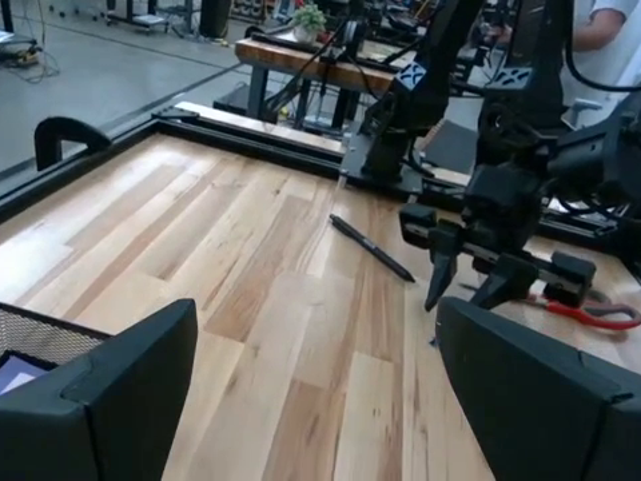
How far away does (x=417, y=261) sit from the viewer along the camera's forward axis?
1.760 ft

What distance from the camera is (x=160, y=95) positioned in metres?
3.54

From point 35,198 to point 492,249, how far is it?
19.37 inches

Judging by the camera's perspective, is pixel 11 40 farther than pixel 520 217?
Yes

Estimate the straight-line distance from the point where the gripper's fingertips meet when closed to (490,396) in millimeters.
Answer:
41

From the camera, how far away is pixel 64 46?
4.22 m

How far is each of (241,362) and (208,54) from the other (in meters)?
5.46

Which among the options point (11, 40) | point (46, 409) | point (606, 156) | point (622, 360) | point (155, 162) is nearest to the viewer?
point (46, 409)

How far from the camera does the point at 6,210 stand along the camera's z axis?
1.376 ft

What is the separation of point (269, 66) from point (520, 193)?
4.615 ft

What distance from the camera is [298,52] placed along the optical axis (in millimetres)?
1652

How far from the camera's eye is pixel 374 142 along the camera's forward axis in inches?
26.02

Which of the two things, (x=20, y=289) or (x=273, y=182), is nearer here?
(x=20, y=289)

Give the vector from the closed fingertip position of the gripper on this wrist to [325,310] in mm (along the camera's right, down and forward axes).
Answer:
(3, 48, 309)

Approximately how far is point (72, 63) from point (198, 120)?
13.124 ft

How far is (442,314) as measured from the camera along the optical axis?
0.11m

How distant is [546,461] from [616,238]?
0.70 m

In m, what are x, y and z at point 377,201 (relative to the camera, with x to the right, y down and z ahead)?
(0.083, -0.058, 0.654)

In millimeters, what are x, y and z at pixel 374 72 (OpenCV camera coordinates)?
(192, -607, 1589)

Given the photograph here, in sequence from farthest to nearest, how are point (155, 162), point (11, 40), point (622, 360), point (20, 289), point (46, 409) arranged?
point (11, 40)
point (155, 162)
point (622, 360)
point (20, 289)
point (46, 409)

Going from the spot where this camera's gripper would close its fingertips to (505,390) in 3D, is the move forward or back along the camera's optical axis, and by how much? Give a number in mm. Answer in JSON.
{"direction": "back", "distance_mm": 27}

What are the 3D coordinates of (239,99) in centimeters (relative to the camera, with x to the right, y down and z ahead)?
(-42.9, -74.3, 225.8)

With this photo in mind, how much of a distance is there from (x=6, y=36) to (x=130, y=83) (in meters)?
1.13

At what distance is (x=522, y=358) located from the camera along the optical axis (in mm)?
78

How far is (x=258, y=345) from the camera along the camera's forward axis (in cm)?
36.0

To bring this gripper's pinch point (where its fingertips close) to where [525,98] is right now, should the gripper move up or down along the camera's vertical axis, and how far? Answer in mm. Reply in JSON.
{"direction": "up", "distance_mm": 162}

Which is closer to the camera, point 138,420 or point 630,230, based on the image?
point 138,420
